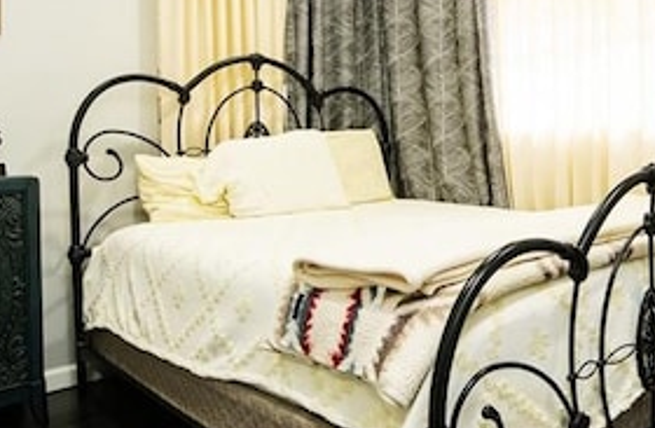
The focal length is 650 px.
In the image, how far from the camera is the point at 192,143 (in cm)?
335

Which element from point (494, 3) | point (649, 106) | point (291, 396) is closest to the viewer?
point (291, 396)

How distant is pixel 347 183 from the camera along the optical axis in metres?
3.33

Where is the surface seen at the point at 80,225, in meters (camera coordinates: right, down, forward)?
(-1.02, 0.04, 3.09)

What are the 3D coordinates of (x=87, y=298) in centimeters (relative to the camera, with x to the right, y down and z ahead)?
(-92, 33, 291)

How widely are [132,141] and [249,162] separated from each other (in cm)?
60

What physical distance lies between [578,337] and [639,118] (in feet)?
4.70

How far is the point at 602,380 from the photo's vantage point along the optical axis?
5.20 ft

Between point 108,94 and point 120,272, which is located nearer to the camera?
point 120,272

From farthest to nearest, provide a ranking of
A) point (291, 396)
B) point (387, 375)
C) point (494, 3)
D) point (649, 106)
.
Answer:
point (494, 3), point (649, 106), point (291, 396), point (387, 375)

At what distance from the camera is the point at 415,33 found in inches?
139

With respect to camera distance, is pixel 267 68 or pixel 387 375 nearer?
pixel 387 375

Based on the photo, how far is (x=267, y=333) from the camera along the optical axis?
1.75 meters

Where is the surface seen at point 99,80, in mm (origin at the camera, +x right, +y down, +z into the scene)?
(-971, -605, 3111)

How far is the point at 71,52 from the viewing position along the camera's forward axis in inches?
119

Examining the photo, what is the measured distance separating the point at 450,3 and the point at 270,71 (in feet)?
3.35

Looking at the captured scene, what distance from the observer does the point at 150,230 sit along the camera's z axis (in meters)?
2.62

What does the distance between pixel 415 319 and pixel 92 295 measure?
6.19ft

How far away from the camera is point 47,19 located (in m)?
2.97

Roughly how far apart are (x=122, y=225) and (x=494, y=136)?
1.80 m

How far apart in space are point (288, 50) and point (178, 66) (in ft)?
2.08

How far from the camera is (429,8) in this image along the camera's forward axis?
3.41 m

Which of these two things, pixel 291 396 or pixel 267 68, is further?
pixel 267 68
